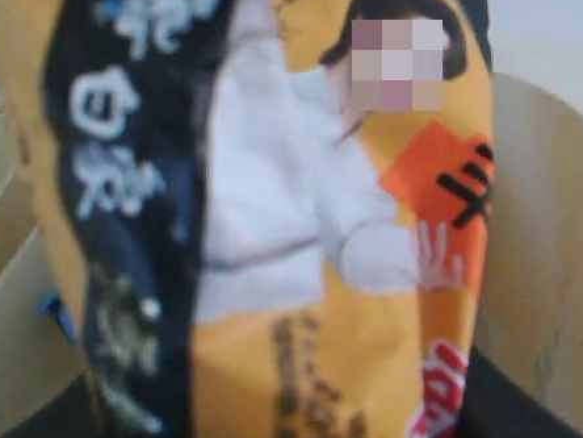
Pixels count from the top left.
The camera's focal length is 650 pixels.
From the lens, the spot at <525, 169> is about 239mm away.
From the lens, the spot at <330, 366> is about 60mm away.
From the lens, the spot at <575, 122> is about 209mm away.
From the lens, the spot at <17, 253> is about 216mm away.
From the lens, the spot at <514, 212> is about 251mm away.
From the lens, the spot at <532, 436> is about 69mm away.
